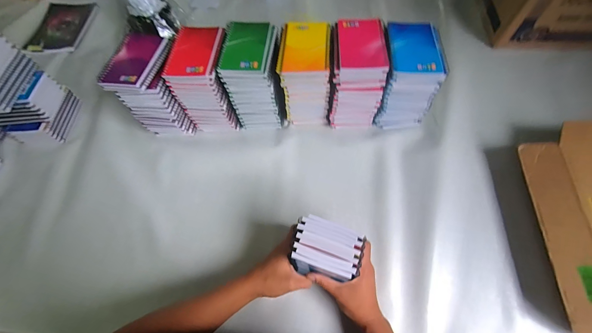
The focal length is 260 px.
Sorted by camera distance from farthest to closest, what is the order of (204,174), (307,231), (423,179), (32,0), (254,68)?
(32,0), (204,174), (423,179), (254,68), (307,231)

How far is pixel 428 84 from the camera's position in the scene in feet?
1.501

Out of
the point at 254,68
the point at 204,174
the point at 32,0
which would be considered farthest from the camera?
the point at 32,0

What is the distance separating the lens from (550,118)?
554mm

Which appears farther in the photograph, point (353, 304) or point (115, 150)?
point (115, 150)

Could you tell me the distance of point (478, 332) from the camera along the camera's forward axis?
399mm

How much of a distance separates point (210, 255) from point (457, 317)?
1.384ft

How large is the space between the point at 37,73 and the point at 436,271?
2.852 feet

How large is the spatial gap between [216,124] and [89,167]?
288mm

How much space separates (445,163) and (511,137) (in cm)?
16.9

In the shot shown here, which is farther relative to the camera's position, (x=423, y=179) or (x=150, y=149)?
(x=150, y=149)

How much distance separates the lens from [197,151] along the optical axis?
58.7 cm

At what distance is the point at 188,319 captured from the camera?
34.1 cm

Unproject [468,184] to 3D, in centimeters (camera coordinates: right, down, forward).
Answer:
(32.7, 3.5, 49.1)

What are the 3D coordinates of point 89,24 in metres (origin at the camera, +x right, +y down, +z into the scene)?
(-0.635, -0.436, 0.797)

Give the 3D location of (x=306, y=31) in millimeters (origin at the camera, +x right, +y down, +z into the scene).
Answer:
(19, -255, 490)

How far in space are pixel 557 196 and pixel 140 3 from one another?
3.153ft

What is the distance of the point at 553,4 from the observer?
0.554 metres

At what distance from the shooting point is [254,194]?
522mm

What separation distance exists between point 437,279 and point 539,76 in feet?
1.787

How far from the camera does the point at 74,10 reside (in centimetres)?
86.8

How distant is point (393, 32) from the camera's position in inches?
18.76

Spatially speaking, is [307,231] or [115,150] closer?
[307,231]
